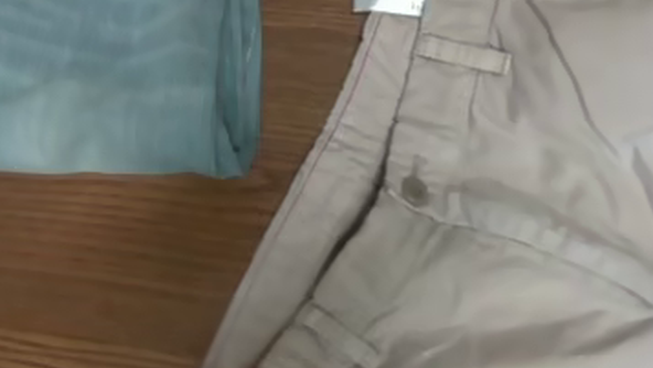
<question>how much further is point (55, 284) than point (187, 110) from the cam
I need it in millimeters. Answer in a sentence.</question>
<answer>Subtracting the depth of point (187, 110) from that of point (55, 284) gives 55 mm.</answer>
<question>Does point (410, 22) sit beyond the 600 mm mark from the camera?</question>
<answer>No.</answer>
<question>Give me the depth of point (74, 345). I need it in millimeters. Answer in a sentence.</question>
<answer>The estimated depth of point (74, 345) from the camera is 372 mm.</answer>
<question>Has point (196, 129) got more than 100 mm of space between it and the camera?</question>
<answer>Yes.</answer>
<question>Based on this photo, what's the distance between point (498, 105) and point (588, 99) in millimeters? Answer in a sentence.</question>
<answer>Between point (498, 105) and point (588, 99), the distance is 52 mm.</answer>
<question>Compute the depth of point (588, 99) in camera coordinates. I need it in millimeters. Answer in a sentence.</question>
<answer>From the look of it, point (588, 99) is 357 mm from the camera.</answer>
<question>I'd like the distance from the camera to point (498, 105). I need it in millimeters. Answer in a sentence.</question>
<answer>The z-distance from the camera to point (498, 105) is 360 mm.</answer>
